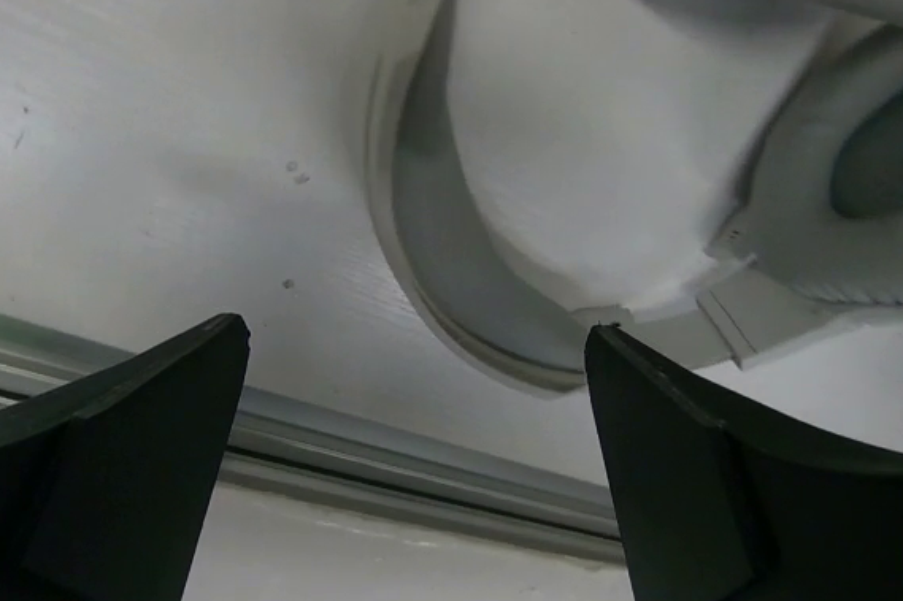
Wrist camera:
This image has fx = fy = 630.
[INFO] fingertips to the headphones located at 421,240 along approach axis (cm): 7
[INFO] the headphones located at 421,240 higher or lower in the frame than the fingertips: higher
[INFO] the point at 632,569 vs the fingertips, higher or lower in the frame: lower
